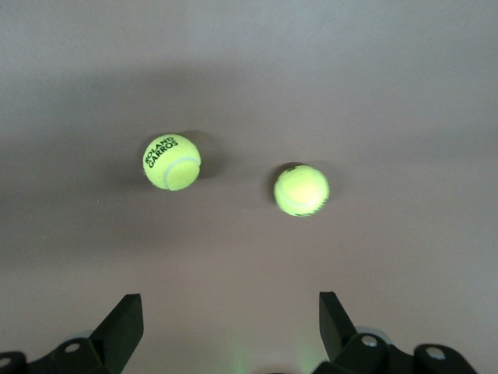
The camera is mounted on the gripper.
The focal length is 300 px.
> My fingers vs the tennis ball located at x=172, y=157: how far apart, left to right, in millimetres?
left: 76 mm
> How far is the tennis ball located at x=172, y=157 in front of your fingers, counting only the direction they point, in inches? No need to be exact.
7 in
